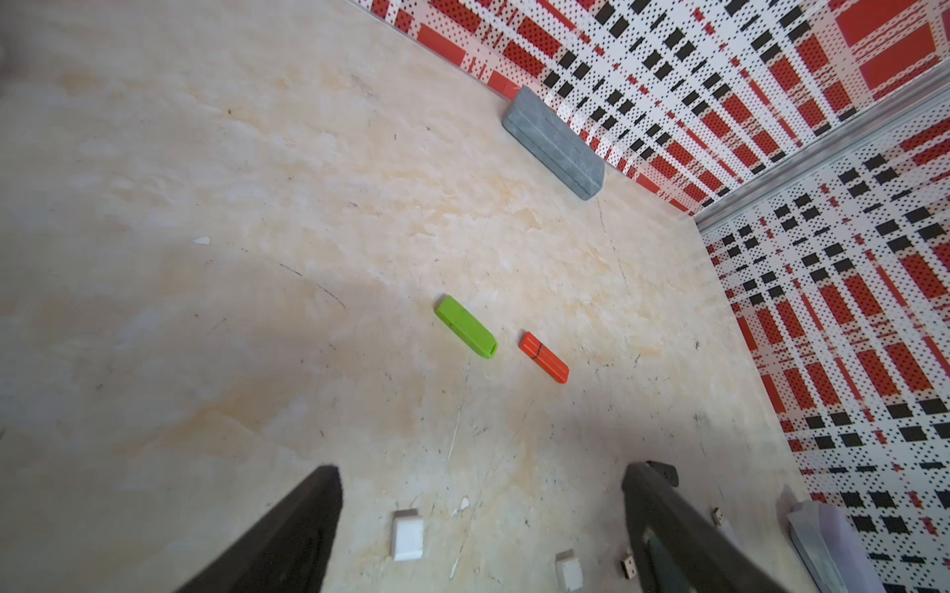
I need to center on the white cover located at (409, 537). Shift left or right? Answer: Left
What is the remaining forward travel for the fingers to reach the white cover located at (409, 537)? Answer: Roughly 4.9 cm
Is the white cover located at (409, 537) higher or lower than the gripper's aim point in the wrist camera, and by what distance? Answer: Down by 11.5 cm
